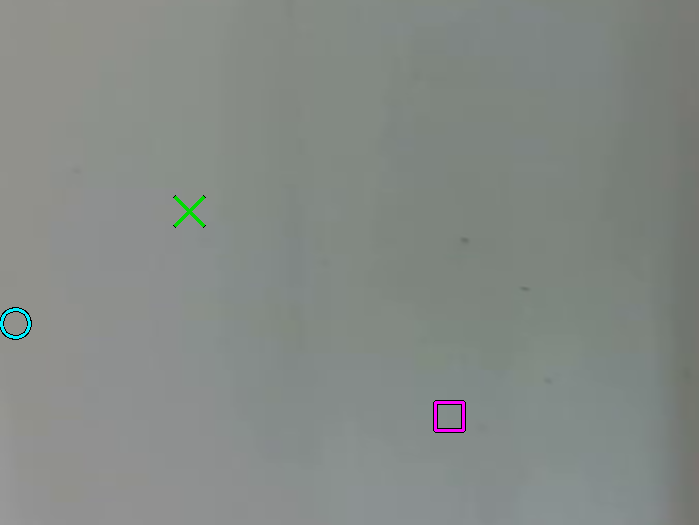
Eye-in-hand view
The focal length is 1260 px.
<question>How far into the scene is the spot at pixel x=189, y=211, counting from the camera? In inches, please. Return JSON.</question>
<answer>{"result_in": 8}</answer>
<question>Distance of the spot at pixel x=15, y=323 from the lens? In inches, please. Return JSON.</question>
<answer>{"result_in": 8}</answer>
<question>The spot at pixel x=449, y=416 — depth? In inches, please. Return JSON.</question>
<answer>{"result_in": 9}</answer>
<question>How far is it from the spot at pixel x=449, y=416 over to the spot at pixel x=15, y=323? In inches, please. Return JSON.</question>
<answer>{"result_in": 3}</answer>
